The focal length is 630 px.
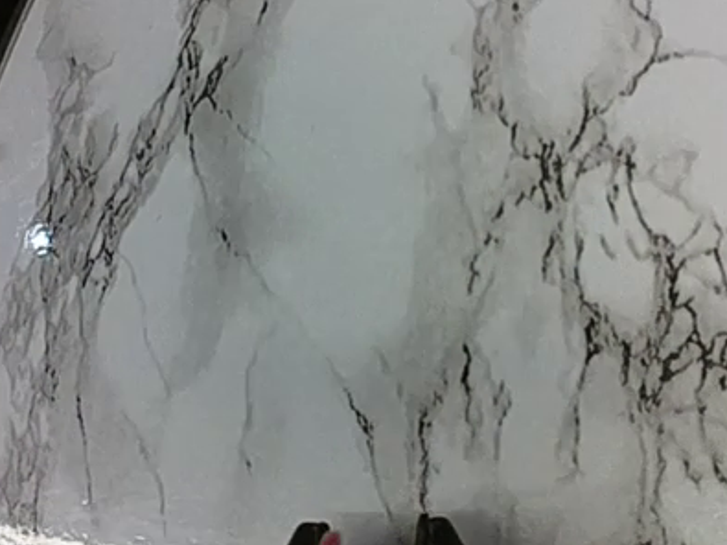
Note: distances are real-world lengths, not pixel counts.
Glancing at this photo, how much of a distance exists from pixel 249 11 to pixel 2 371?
0.119 metres

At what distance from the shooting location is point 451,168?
0.411 feet

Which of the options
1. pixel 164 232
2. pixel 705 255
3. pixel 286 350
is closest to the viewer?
pixel 705 255

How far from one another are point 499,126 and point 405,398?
0.189 ft

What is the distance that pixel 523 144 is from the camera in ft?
0.399

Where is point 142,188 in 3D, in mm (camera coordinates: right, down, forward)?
(-56, -21, 153)

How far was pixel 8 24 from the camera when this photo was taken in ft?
0.730

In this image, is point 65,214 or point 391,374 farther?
point 65,214

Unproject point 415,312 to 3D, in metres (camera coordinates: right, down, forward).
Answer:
(0.009, 0.007, 0.117)

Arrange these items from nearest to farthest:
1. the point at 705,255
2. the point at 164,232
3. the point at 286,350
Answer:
the point at 705,255 → the point at 286,350 → the point at 164,232

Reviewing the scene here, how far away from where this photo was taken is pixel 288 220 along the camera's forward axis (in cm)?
13.4

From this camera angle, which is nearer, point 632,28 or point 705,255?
point 705,255

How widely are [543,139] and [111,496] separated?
117mm

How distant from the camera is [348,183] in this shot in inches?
5.21

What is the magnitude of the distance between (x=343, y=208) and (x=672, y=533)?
88mm

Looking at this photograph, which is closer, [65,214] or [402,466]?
[402,466]

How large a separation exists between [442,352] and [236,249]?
0.169 feet

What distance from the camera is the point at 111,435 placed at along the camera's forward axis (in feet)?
0.424

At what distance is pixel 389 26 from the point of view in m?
0.146

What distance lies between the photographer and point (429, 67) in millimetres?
137

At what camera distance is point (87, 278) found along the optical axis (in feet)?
0.487

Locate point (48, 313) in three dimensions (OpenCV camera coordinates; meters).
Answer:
(-0.080, 0.012, 0.149)

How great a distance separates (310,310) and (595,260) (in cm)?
5.5
